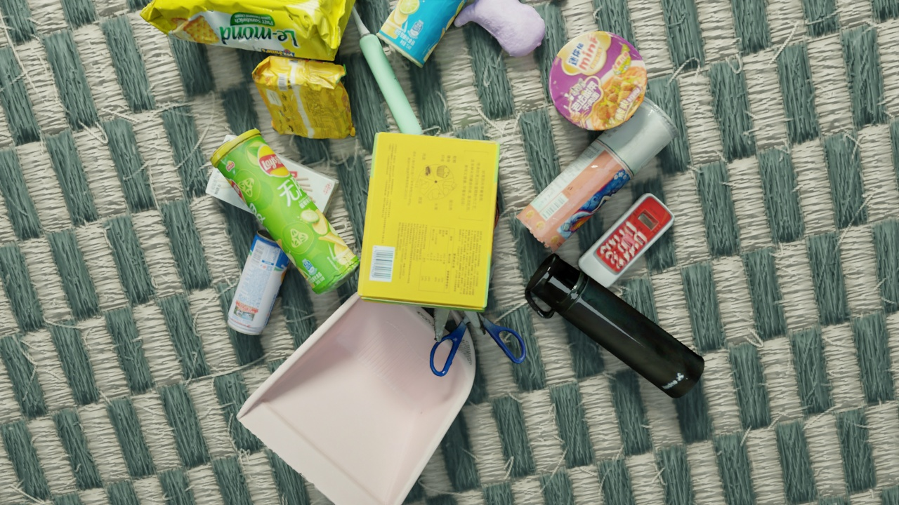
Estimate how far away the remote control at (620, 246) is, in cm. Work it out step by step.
Edges: (663, 203), (590, 277)
Actual span across the line of sight ≈ 13.7 cm
Span in pixels = √((663 - 590)² + (277 - 203)²) = 104 px
Focal length ≈ 640 px
Distance from the camera = focal length × actual span / span in pixels = 640 × 13.7 / 104 = 84.3 cm
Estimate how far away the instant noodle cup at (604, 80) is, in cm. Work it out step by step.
Edges: (598, 30), (598, 130)
Actual span across the line of sight ≈ 12.3 cm
Span in pixels = 130 - 30 = 100 px
Distance from the camera = focal length × actual span / span in pixels = 640 × 12.3 / 100 = 78.7 cm
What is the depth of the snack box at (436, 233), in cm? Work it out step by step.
Edges: (437, 137), (422, 306)
Actual span across the line of sight ≈ 21.2 cm
Span in pixels = √((437 - 422)² + (306 - 137)²) = 170 px
Distance from the camera = focal length × actual span / span in pixels = 640 × 21.2 / 170 = 79.8 cm
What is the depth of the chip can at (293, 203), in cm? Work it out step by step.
Edges: (227, 141), (341, 283)
Actual span across the line of sight ≈ 23.0 cm
Span in pixels = √((341 - 227)² + (283 - 141)²) = 182 px
Distance from the camera = focal length × actual span / span in pixels = 640 × 23.0 / 182 = 80.9 cm
